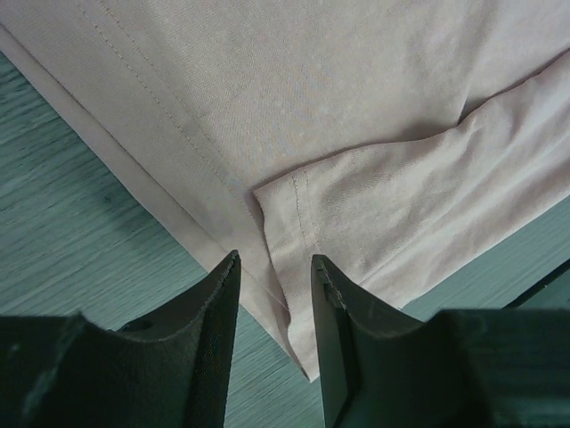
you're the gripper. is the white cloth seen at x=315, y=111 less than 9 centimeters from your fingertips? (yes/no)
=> yes
